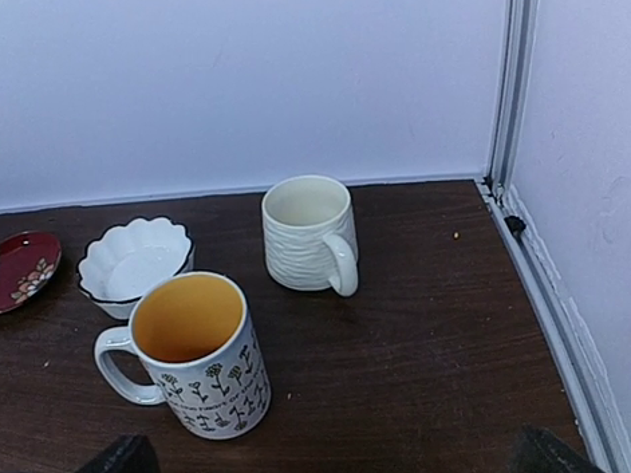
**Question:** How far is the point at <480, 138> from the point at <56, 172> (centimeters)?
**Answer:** Roughly 64.7 centimeters

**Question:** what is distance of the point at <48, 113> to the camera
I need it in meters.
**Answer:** Roughly 0.574 meters

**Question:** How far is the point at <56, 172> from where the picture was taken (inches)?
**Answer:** Roughly 25.0 inches

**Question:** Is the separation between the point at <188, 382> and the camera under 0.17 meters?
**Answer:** No

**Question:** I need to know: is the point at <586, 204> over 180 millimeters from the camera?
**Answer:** Yes

